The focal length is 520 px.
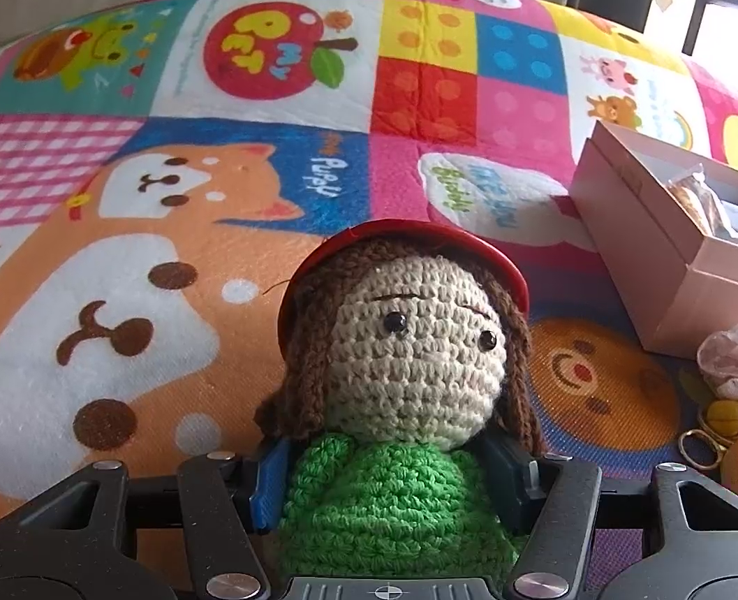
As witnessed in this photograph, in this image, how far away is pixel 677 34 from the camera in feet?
8.679

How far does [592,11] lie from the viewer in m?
0.932

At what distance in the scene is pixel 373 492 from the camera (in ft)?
0.347

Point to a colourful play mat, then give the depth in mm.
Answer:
(106,267), 228 mm

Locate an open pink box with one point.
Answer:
[734,295]

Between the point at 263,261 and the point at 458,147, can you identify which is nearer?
the point at 263,261

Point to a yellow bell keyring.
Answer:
[724, 417]

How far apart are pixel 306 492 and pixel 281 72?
428 mm

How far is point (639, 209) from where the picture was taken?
26.7 cm

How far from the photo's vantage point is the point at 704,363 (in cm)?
20.2

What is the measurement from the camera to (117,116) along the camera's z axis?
41.4 cm

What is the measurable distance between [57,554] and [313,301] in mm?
88

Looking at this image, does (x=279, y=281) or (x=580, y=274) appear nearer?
(x=279, y=281)

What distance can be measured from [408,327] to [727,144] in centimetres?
61.6

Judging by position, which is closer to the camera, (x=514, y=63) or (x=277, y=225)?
(x=277, y=225)

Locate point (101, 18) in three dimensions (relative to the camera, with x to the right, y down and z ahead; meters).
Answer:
(-0.296, -0.309, 0.459)

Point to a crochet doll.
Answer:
(413, 357)

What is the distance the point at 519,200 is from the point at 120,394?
298mm

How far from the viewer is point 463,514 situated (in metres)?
0.105

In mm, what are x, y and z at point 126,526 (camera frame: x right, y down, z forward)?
(-42, 39, 77)

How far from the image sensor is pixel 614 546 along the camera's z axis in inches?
5.74
